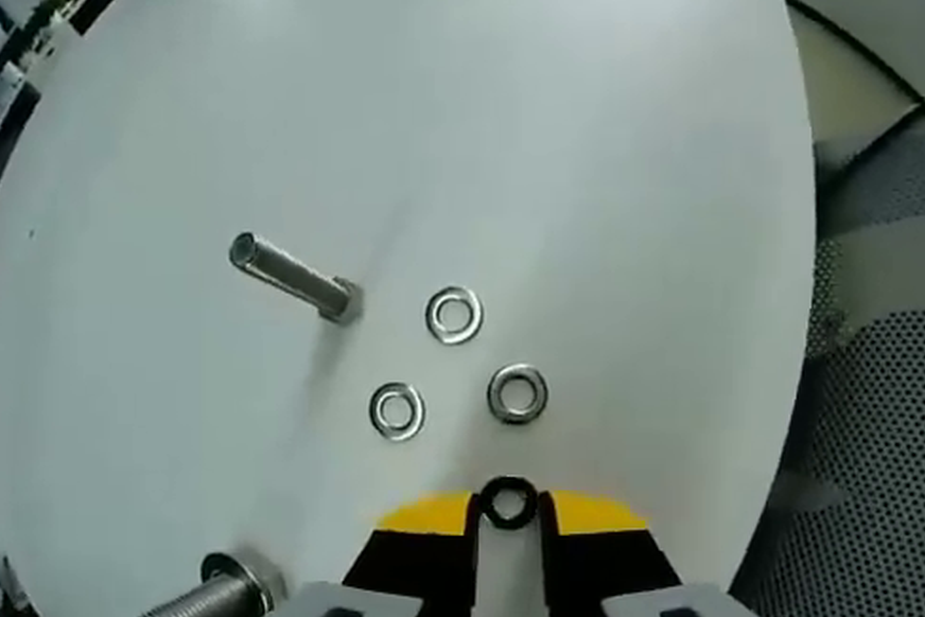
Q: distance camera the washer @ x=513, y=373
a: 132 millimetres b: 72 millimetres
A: a
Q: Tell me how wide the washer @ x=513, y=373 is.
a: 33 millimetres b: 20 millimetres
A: b
